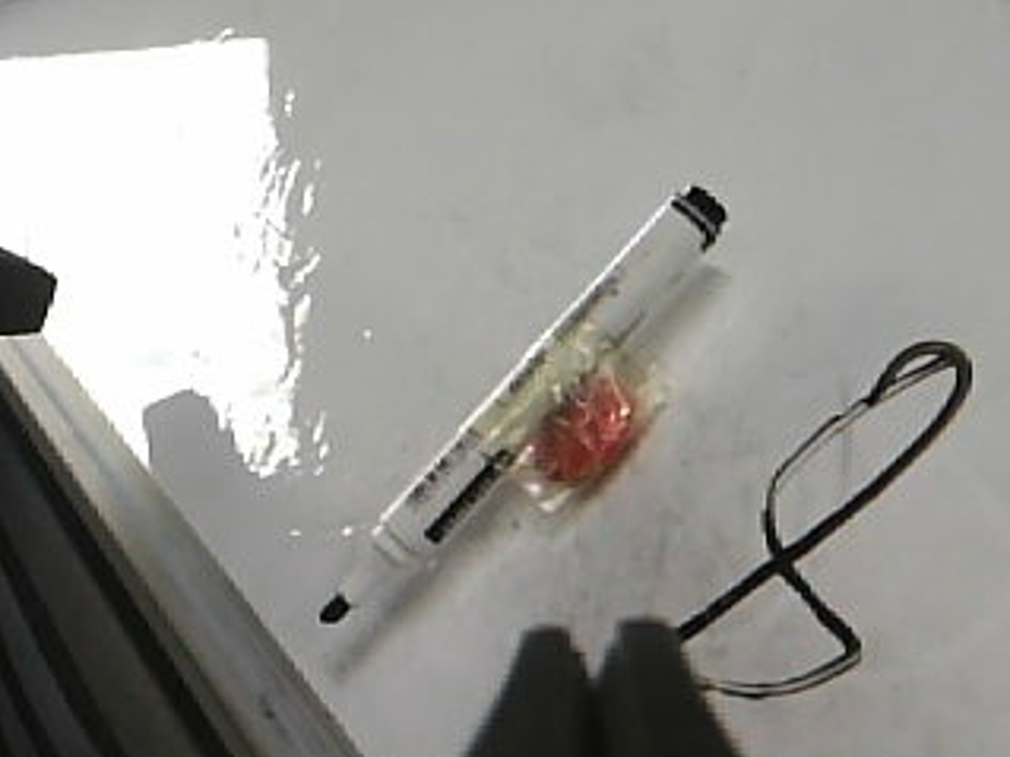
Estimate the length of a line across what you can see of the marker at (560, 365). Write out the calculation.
True size ≈ 13.8 cm
Edge pixels: (330, 623), (713, 196)
Apparent size = √((713 - 330)² + (623 - 196)²) = 574 px
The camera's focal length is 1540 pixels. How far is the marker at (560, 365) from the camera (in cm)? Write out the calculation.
Depth = focal length · true size / apparent size = 1540 · 13.8 / 574 = 37.0 cm
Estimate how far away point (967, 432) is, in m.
0.33
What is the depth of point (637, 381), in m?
0.39
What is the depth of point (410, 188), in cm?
51.8
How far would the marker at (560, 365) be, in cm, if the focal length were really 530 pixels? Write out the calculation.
Depth = focal length · true size / apparent size = 530 · 13.8 / 574 = 12.7 cm
